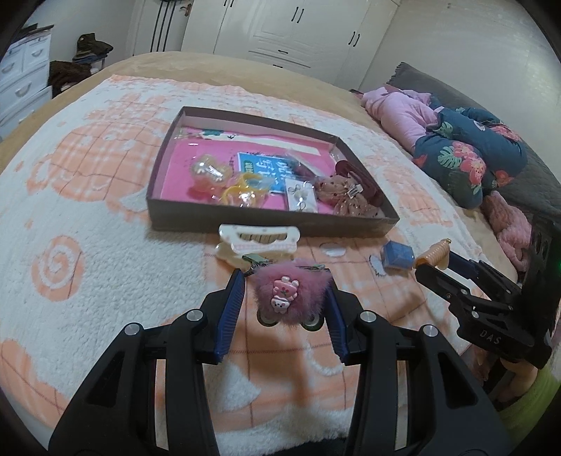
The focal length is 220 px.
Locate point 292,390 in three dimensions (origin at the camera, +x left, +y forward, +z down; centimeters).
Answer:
(-0.9, 11.9, 11.9)

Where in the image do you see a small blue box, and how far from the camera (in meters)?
[398, 254], 0.236 meters

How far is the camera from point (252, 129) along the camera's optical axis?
350 millimetres

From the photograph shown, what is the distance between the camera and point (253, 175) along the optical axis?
257mm

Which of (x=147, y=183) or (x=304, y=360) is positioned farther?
(x=147, y=183)

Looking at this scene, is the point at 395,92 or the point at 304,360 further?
the point at 395,92

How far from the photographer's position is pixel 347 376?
13.7 cm

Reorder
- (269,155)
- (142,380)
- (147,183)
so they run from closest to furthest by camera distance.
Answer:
(142,380), (147,183), (269,155)

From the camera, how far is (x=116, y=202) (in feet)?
0.58

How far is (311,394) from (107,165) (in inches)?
12.65

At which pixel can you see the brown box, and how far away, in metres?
(266, 214), 0.191 metres

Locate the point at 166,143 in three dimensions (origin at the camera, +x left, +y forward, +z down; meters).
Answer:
(0.135, 0.218, -0.094)

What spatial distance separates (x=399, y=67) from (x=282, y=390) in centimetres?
258.2

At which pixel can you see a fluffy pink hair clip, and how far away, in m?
[290, 296], 0.091 m

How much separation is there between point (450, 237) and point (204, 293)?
0.49m

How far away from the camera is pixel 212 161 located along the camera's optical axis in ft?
0.71

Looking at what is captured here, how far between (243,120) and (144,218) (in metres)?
0.24

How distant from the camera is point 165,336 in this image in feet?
0.22

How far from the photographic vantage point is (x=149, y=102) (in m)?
0.34

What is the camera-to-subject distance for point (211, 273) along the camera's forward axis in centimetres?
16.6
